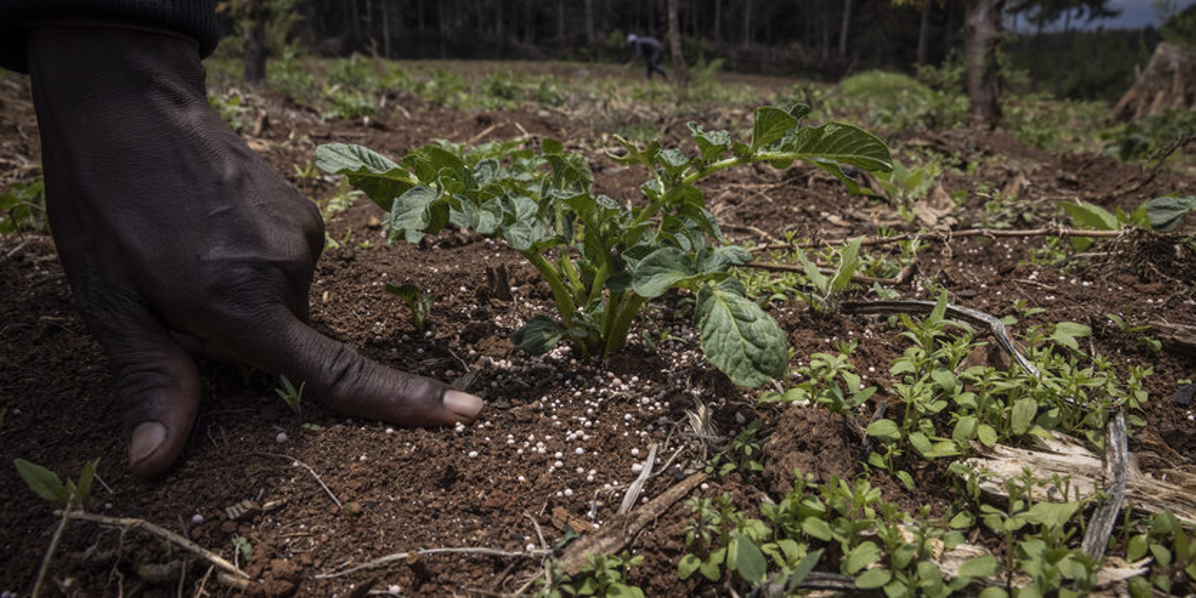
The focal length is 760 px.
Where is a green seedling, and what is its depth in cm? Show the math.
Position in the image: (609, 231)
Edges: (317, 162), (884, 170)
Apparent span = √((884 - 317)² + (170 - 162)²) = 567 px
Real span ≈ 28.7 cm
Distance = focal length · real span / apparent span = 760 · 28.7 / 567 = 38.5 cm
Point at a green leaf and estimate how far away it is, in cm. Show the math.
Position in the image: (838, 149)
Edges: (782, 143), (891, 156)
Apparent span = √((891 - 782)² + (156 - 143)²) = 110 px
Real span ≈ 5.4 cm
Distance = focal length · real span / apparent span = 760 · 5.4 / 110 = 37.3 cm
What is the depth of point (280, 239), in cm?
37.8
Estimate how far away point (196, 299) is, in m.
0.35
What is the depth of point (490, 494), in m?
0.35
